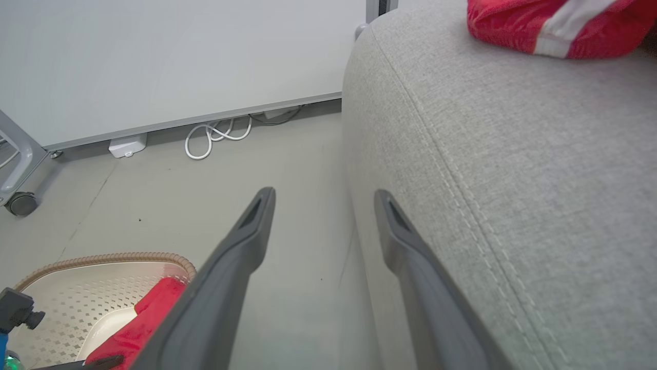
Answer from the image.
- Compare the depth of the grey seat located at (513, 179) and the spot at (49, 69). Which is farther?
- The spot at (49, 69) sits farther back.
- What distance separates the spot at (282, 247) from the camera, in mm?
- The camera is 497 millimetres from the spot at (282, 247).
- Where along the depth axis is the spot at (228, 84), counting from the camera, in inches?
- 25.2 inches, roughly.
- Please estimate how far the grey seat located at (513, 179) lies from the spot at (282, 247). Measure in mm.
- Best guess: 434 millimetres.
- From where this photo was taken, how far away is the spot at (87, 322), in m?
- Around 0.398 metres.
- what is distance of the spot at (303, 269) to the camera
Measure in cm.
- Maybe 46.5 centimetres.
